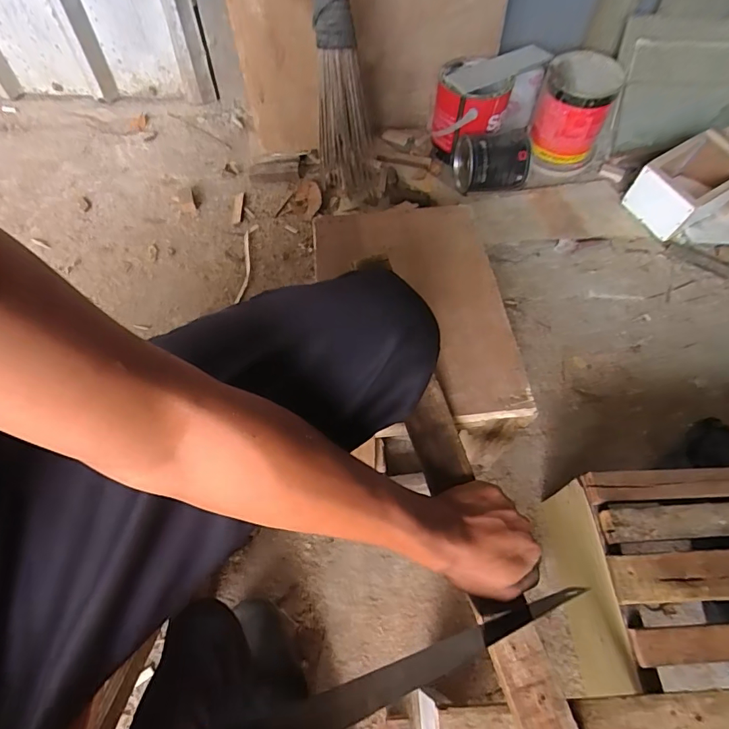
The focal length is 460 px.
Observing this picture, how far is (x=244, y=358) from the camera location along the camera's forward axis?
337mm

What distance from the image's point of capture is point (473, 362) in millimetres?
512

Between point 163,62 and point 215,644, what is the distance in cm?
126.1

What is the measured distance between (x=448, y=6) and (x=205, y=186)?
62.9 cm

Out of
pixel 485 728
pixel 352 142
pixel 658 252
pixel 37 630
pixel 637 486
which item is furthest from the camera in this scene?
pixel 352 142

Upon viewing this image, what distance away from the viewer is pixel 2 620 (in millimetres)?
303

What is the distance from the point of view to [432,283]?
1.858 feet

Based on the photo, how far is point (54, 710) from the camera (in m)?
0.30

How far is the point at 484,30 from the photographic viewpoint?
3.310 ft

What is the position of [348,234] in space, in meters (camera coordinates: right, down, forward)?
(-0.022, -0.179, 0.631)

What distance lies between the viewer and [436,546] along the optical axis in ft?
1.17

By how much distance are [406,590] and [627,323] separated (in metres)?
0.59

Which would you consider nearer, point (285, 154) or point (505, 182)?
point (505, 182)

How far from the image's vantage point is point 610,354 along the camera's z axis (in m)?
0.78

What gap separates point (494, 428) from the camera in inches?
20.42

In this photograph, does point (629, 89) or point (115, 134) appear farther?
point (115, 134)

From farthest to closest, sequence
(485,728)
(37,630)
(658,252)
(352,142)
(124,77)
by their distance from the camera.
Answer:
(124,77) → (352,142) → (658,252) → (485,728) → (37,630)

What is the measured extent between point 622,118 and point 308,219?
2.366ft

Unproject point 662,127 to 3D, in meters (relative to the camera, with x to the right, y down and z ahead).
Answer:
(0.654, -0.520, 1.004)

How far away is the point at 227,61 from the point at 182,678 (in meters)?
1.20

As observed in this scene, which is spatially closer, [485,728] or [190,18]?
[485,728]

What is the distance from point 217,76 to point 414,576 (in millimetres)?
1236

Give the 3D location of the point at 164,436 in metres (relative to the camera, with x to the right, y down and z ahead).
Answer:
(-0.102, 0.037, 0.234)
